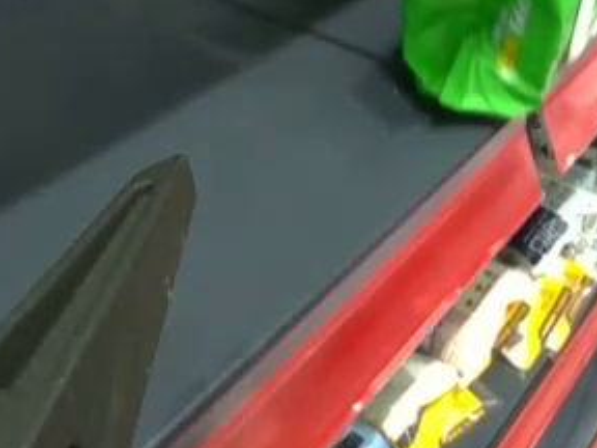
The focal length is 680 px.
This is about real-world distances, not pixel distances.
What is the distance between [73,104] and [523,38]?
0.770 ft

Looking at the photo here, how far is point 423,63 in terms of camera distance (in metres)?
0.33

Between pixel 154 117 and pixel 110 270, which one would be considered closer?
pixel 110 270

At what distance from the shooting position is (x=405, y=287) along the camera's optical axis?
0.910 feet

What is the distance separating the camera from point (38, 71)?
422 millimetres

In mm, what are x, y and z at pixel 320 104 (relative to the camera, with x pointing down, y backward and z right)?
(-60, -352, 12)

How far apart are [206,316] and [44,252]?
8.0 cm

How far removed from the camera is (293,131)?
33.8 cm

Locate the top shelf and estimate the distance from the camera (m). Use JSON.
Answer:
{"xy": [264, 183], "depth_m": 0.312}

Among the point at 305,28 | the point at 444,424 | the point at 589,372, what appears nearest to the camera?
the point at 305,28

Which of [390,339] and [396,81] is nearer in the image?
[390,339]

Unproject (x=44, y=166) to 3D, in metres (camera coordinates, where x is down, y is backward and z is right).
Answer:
(-0.027, -0.344, -0.116)

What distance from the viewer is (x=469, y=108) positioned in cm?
31.6

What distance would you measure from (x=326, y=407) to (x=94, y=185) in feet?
0.48

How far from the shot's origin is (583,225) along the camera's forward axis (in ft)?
2.50

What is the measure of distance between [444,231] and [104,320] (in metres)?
0.21

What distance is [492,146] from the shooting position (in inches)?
12.05

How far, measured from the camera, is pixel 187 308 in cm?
26.7
